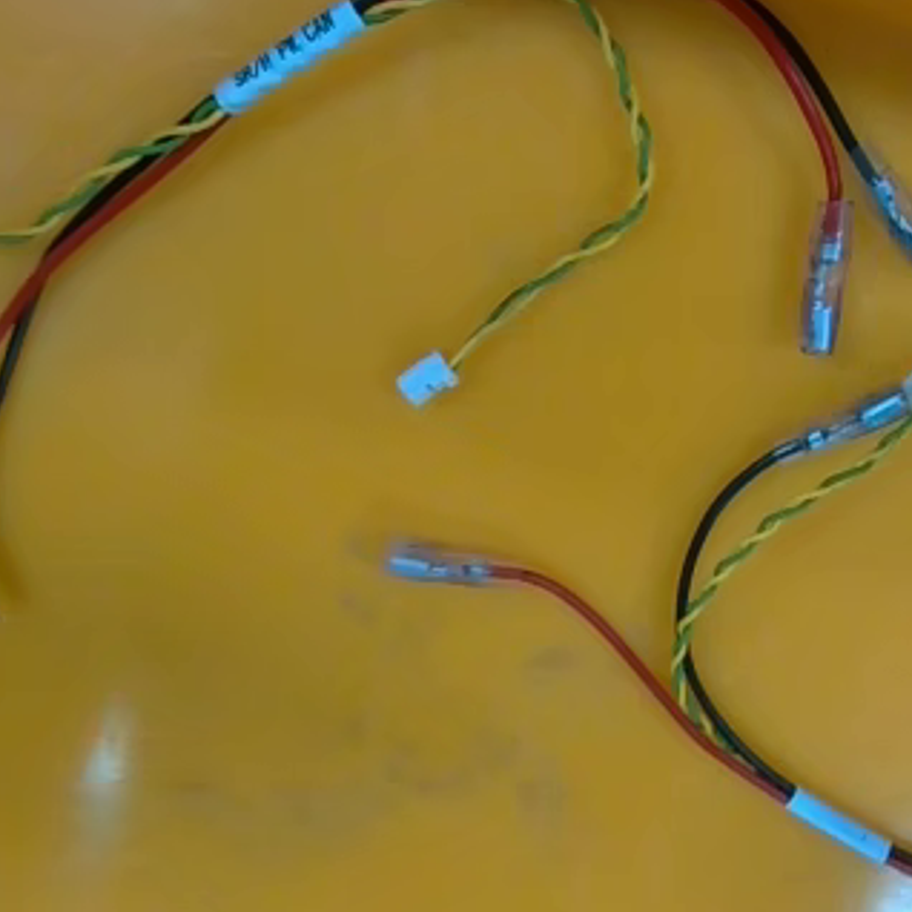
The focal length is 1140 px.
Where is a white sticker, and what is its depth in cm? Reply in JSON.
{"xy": [345, 21], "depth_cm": 15.1}
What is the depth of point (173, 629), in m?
0.199
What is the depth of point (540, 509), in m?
0.187
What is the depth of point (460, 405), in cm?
18.0
